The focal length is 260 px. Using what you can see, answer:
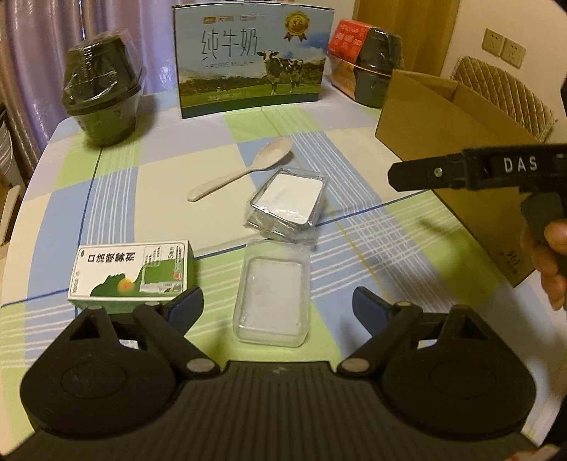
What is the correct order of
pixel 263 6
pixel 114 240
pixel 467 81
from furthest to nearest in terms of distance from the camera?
pixel 467 81 → pixel 263 6 → pixel 114 240

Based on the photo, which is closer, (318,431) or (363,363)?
(318,431)

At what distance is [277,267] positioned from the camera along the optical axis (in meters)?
0.243

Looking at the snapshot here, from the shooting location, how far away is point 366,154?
0.380 meters

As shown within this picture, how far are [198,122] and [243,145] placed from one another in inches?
4.17

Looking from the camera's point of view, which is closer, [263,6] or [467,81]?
[263,6]

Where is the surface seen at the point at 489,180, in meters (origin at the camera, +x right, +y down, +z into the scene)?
(0.104, -0.022, 0.099)

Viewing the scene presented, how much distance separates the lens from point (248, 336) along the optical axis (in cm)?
19.8

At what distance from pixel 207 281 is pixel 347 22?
571 mm

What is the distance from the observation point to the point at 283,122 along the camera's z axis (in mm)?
418

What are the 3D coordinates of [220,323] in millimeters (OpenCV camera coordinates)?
(-48, 79, 203)

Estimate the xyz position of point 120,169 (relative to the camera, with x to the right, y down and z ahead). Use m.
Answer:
(-0.220, -0.079, 0.314)

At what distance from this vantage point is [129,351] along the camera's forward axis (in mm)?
59

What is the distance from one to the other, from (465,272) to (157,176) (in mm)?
397

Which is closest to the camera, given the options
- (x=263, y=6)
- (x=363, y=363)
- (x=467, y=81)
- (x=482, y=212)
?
(x=363, y=363)

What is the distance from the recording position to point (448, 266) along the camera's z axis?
25.5cm

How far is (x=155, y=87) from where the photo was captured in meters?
1.112

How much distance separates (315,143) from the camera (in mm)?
385

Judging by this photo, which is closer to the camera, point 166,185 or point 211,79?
point 166,185

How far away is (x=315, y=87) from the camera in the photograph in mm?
465

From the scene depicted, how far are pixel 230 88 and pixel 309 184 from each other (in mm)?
260

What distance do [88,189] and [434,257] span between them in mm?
441

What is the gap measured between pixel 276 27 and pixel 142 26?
102.7 cm
